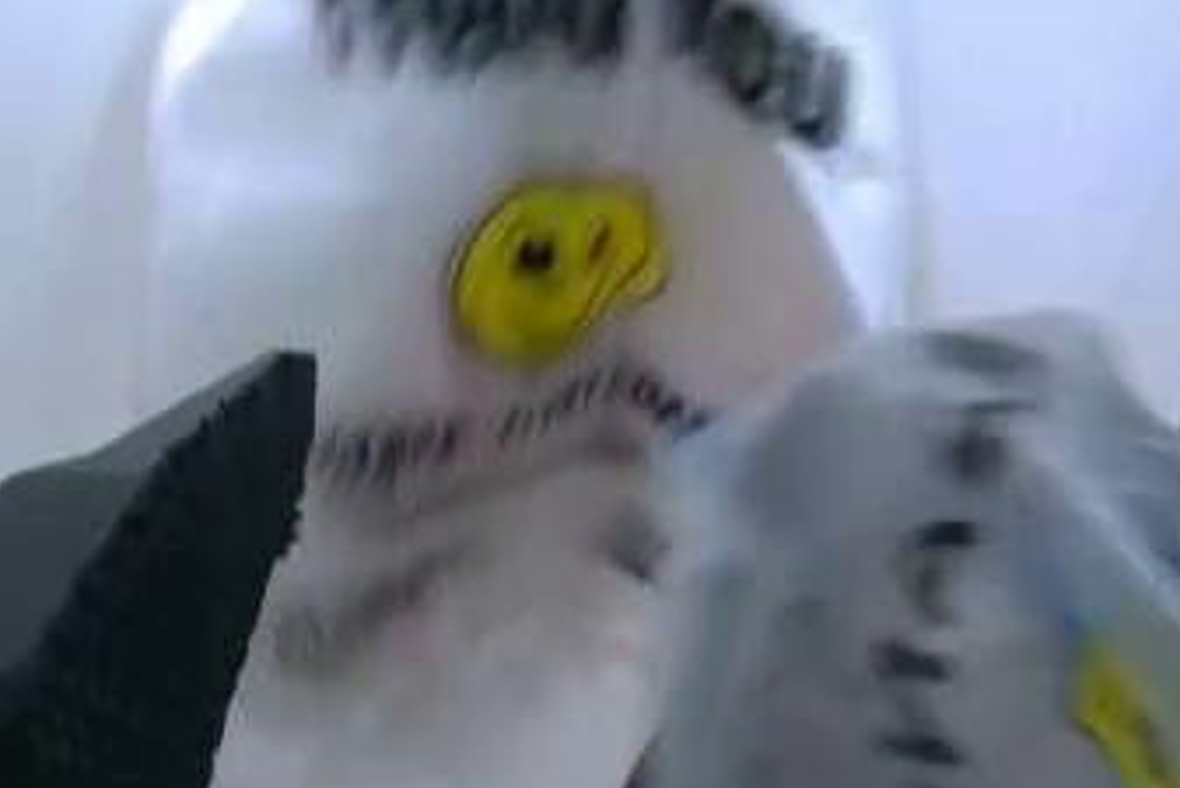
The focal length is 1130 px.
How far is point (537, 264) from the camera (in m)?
0.458
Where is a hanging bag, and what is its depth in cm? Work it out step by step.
Pixel: (537, 278)
Edge pixels: (153, 237), (907, 173)
Apparent size = √((907 - 153)² + (237 - 173)²) = 757 px
Actual size ≈ 29.5 cm
Depth = focal length · actual size / apparent size = 1130 · 29.5 / 757 = 44.0 cm
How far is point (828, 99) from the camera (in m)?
0.456
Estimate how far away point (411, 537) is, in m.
0.483
